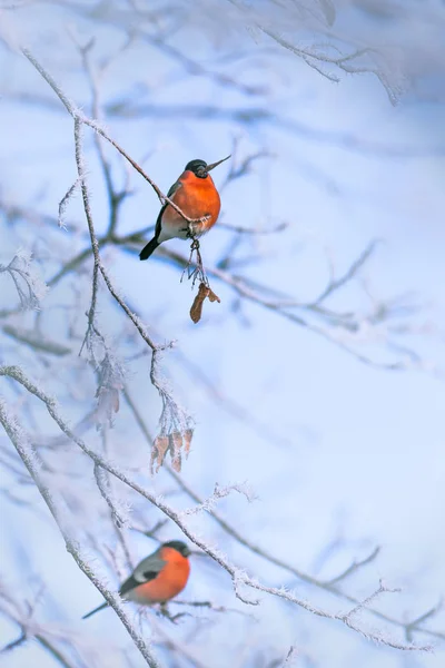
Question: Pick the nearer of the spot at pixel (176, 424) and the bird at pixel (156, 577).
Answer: spot at pixel (176, 424)

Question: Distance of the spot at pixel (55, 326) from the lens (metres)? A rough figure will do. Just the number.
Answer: 1.5

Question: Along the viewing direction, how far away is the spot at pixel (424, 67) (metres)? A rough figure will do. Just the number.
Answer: 1.1

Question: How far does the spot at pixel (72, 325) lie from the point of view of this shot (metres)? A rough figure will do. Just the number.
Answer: 1.5

